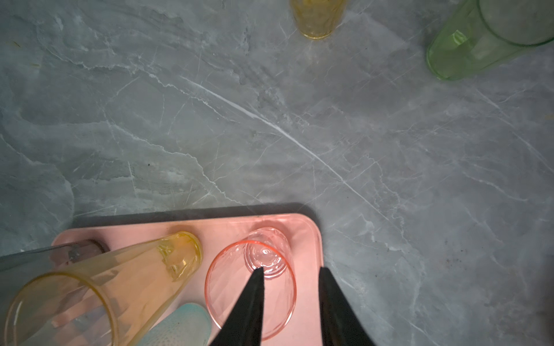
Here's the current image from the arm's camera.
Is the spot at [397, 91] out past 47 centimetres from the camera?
no

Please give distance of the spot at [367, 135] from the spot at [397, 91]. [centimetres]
It comes to 6.9 centimetres.

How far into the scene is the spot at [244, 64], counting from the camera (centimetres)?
About 27.6 centimetres from the camera.

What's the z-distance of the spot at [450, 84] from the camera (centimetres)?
Close to 25.9 centimetres.

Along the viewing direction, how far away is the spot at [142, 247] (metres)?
The camera is 0.193 metres from the spot at [142, 247].

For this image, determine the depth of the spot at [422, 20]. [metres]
I'd say 0.264 metres.

